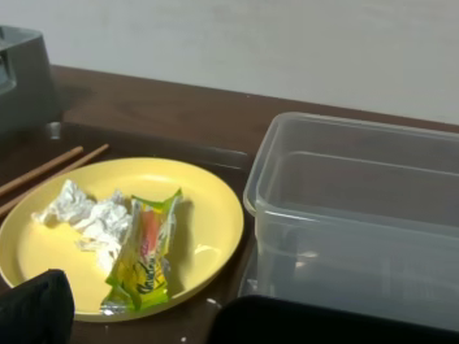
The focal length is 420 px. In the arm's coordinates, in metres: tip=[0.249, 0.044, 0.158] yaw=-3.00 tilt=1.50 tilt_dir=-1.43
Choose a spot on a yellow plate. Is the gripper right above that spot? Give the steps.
Yellow plate: at (34, 247)
Where the gripper would land: below the image
Gap right in the image ≈ -0.182 m
Gap up in the image ≈ 0.183 m
Image right, in the arm's axes = (cos(yaw), sin(yaw)) = (cos(-3.00), sin(-3.00)) = (-0.990, -0.141)
Image up, in the arm's axes = (-sin(yaw), cos(yaw)) = (0.141, -0.990)
Move = gap right × image right + gap up × image up = -0.182 × (-0.990, -0.141) + 0.183 × (0.141, -0.990) = (0.206, -0.156) m
Target = tip + move = (0.249, 0.044) + (0.206, -0.156) = (0.455, -0.112) m
Length of the move = √(0.206² + (-0.156)²) = 0.258 m
Lined up (within 0.02 m)? 0.258 ≥ 0.02, so no
